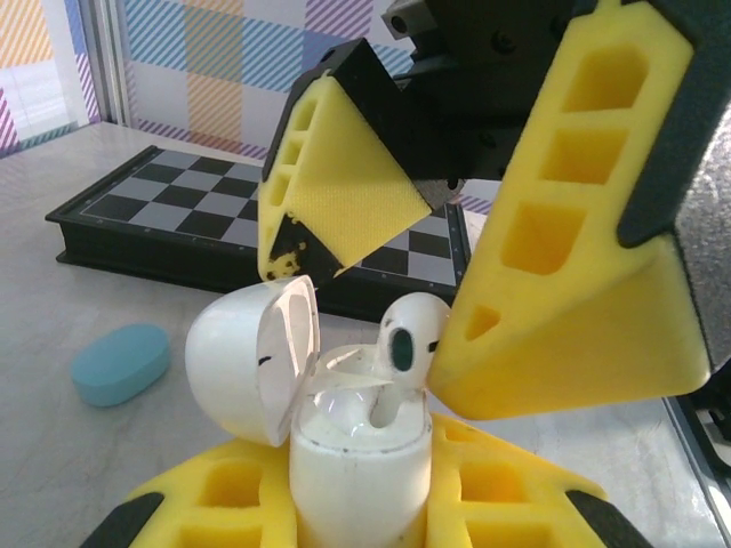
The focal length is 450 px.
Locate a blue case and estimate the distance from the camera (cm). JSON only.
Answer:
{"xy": [120, 364], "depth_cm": 27.3}

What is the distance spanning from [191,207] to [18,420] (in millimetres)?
214

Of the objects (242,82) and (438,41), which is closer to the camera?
(438,41)

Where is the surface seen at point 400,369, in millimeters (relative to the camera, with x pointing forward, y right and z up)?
(69, 6, -14)

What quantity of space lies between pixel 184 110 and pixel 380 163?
0.664 meters

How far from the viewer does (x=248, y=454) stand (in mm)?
68

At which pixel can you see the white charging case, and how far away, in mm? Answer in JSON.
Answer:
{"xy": [356, 462], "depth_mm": 54}

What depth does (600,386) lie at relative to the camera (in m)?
0.065

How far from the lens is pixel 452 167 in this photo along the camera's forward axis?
0.158 meters

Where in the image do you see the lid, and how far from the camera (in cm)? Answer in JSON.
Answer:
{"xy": [246, 360], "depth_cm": 5.8}

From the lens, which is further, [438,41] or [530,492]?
[438,41]

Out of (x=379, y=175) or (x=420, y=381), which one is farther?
(x=379, y=175)

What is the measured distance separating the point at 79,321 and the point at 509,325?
1.156 feet

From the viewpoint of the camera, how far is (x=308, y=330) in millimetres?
84

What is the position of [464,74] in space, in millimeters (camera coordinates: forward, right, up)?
(126, 30, 57)

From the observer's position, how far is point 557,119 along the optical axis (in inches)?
2.52

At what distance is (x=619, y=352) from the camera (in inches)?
2.32

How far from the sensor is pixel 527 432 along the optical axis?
312 mm

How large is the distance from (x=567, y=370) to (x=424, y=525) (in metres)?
0.029

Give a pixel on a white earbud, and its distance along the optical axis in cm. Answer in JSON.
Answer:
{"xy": [401, 337], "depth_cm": 7.0}

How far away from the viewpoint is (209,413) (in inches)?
2.44
